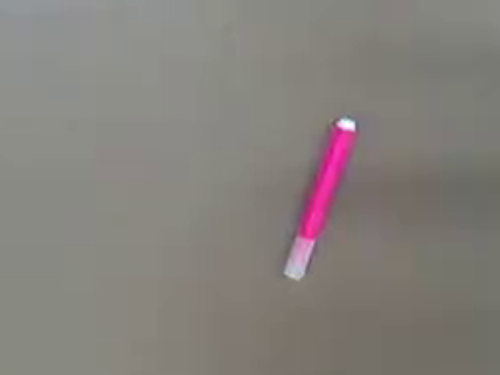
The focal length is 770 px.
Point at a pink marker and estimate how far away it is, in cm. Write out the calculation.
Location: (340, 147)
Edge pixels: (295, 279), (350, 120)
Size in the image = √((350 - 295)² + (279 - 120)²) = 168 px
True size ≈ 13.3 cm
Distance = focal length × true size / size in the image = 770 × 13.3 / 168 = 61.0 cm
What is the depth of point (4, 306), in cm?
62.1
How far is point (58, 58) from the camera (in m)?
0.58
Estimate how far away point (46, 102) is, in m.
0.59
